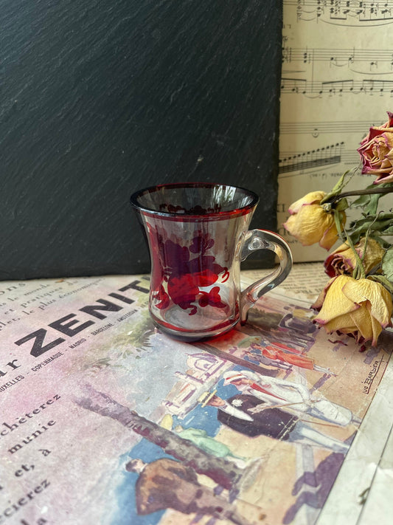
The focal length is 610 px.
Input: From this vantage point, how far off is the glass cup handle, in inches? Roughly is fine.
Output: 12 inches
Input: Give me a length estimate for the glass cup handle. Answer in inches. Roughly is fine.
Output: 2 inches
Input: Is the glass cup handle small enough across to fit a 2 inches opening?
Output: yes
Input: What length does the cup rim have, in inches? Roughly is fine.
Output: 2 inches
